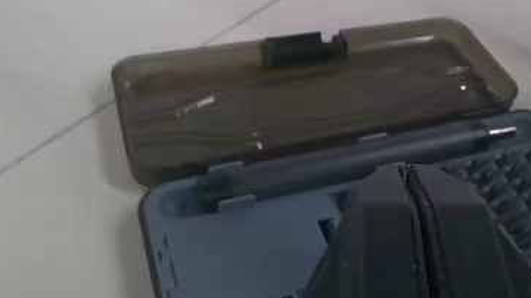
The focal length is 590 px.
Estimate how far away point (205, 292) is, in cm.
20.9
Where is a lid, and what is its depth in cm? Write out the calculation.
Pixel: (270, 99)
Edges: (120, 125), (484, 49)
Apparent size = √((484 - 120)² + (125 - 49)²) = 372 px
Actual size ≈ 20.6 cm
Distance from the camera = focal length × actual size / apparent size = 590 × 20.6 / 372 = 32.7 cm
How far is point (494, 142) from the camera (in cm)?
28.2
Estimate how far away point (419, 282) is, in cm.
6.5
